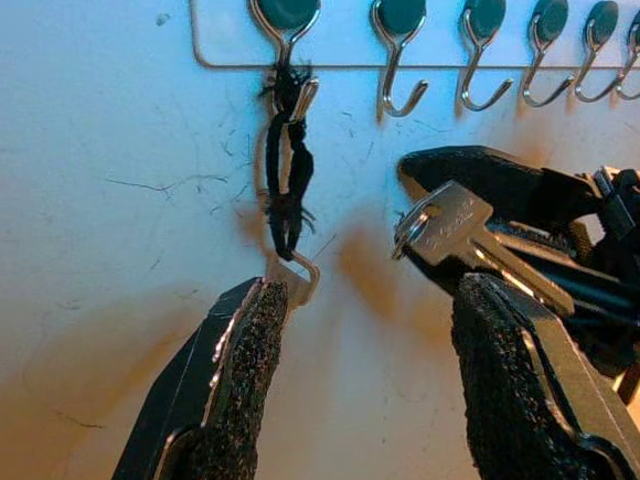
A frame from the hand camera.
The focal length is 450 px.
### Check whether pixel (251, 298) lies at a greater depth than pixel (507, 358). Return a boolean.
true

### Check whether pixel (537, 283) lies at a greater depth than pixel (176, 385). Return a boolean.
true

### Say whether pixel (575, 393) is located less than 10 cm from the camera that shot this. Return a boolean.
true

